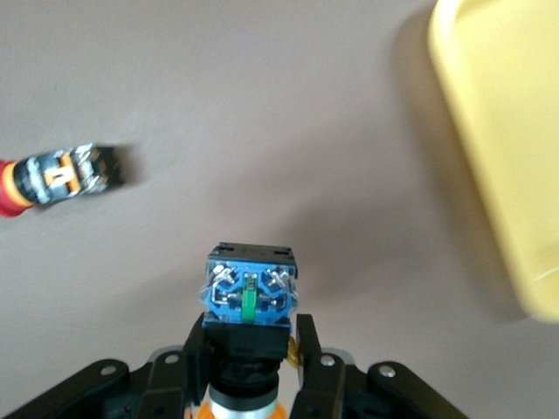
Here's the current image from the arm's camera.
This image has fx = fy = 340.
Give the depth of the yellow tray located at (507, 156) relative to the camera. The camera is 25.8 cm from the yellow tray located at (507, 156).
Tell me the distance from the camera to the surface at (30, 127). 23.1 cm or so.
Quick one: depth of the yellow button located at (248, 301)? Around 12.6 cm.
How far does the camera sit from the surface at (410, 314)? 27.9 cm.
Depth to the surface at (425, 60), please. Close to 24.2 cm.
